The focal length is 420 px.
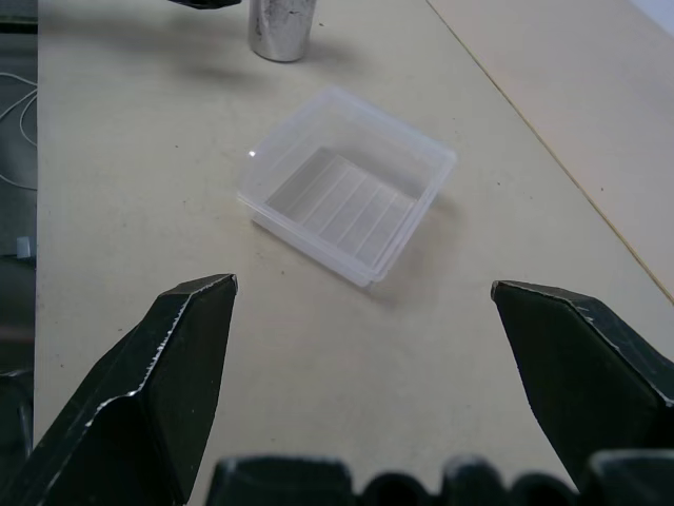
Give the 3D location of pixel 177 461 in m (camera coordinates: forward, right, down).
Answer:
(0.067, -0.025, 0.033)

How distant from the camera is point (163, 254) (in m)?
0.234

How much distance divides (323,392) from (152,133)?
0.678ft

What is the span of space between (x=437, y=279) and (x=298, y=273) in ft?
0.286

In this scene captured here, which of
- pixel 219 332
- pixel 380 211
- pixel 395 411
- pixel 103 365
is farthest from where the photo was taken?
pixel 380 211

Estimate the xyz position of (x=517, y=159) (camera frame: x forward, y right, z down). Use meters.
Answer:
(0.351, 0.157, -0.079)

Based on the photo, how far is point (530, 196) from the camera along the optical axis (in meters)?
0.326

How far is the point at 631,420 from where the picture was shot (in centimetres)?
6.2

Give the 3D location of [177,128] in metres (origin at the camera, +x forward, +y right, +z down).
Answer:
(0.292, -0.108, -0.088)

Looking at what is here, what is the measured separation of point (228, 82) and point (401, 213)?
175 mm

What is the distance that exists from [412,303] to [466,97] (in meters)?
0.240

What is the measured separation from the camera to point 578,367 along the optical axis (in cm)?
7.2

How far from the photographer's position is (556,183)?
1.128 feet

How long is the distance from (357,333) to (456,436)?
0.071 m

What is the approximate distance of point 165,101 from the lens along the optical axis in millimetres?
304

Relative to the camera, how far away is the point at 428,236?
0.281 meters

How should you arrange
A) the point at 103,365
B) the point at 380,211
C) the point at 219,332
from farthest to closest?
the point at 380,211
the point at 219,332
the point at 103,365

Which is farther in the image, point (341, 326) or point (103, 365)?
point (341, 326)

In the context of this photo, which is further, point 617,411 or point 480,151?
point 480,151

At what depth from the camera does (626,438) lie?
0.063 metres

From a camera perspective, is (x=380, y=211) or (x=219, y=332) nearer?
(x=219, y=332)

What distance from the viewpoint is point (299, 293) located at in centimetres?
23.8

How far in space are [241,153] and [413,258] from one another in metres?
0.138
